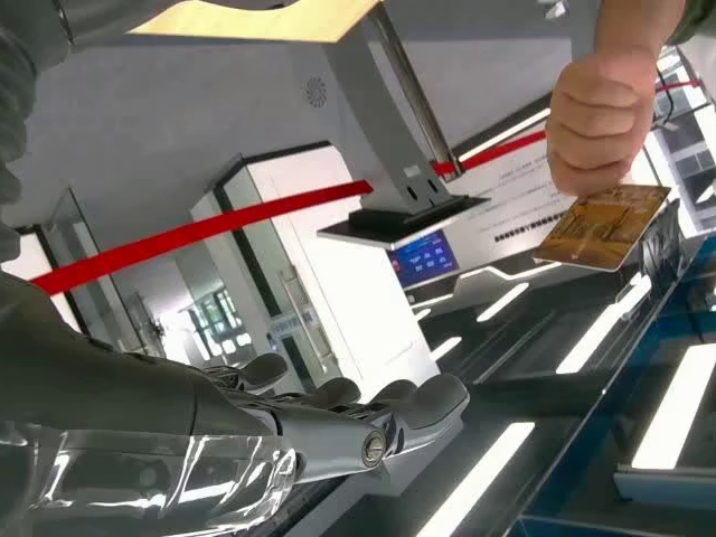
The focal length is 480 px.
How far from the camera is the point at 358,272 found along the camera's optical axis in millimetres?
3545

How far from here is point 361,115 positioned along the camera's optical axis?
140.3 centimetres

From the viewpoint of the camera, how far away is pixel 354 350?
11.076 feet

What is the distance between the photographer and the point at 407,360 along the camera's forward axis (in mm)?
3576

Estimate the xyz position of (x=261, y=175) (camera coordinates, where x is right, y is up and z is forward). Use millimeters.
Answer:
(-683, 658, 3385)

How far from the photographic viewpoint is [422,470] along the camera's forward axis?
11.502 ft

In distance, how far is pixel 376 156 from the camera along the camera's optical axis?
140.2cm

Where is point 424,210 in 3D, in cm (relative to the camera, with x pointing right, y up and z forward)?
(18.9, 16.4, 138.3)

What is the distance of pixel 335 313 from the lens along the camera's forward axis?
132.81 inches

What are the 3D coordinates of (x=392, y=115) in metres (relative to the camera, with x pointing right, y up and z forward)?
(0.102, 0.459, 1.455)

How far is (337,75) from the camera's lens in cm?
139.7

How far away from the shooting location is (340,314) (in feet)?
11.11
